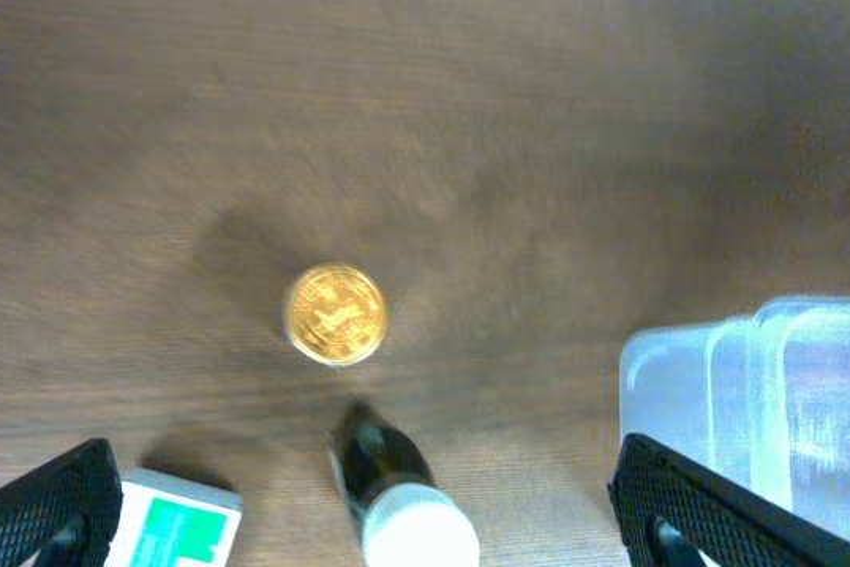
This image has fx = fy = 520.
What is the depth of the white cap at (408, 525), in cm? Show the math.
Real size: about 3.0 cm
Edges: (364, 525), (471, 525)
Size in pixels = 471 - 364 = 107 px
Depth = focal length * real size / size in pixels = 520 * 3.0 / 107 = 14.6 cm
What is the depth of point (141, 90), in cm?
25.9
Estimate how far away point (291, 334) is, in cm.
20.6
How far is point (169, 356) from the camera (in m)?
0.244
